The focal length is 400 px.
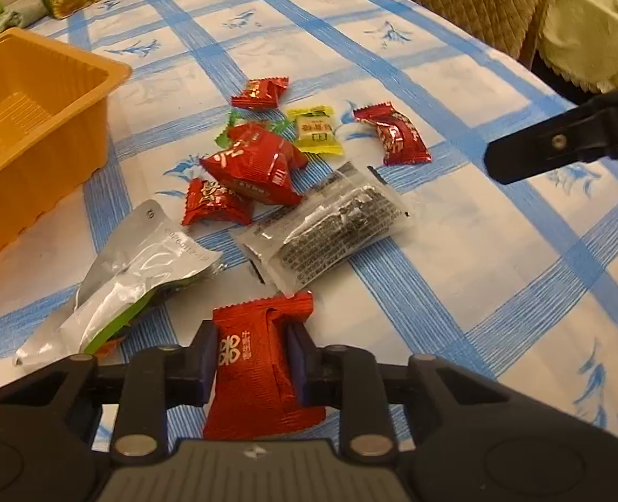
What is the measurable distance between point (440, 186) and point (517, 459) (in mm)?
199

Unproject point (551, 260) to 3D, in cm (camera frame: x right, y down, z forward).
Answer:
(14.3, 0.7, 20.5)

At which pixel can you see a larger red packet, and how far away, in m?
[259, 164], 0.189 m

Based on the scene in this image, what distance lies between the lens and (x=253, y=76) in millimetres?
306

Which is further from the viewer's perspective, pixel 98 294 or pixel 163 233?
pixel 163 233

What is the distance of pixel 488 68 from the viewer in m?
0.326

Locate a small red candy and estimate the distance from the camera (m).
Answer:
[213, 203], 0.207 m

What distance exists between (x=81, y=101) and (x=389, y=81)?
231 millimetres

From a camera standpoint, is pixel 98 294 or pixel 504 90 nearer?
pixel 98 294

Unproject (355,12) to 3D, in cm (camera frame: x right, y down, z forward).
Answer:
(6.0, -26.5, 39.3)

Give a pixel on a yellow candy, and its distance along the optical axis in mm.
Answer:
(315, 130), 248 mm

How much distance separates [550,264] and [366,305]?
0.115 metres

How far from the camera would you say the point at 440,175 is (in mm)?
240

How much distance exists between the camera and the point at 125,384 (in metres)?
0.076

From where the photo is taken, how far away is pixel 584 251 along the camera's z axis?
208 millimetres

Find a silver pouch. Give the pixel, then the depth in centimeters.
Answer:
(135, 280), 16.7 centimeters

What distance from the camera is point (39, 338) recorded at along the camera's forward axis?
15.3 centimetres

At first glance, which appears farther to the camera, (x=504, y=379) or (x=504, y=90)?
(x=504, y=90)

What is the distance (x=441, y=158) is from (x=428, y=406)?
8.01 inches

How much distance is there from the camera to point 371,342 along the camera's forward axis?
0.179 metres

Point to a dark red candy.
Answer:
(395, 135)

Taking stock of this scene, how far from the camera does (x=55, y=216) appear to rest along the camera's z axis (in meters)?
0.217
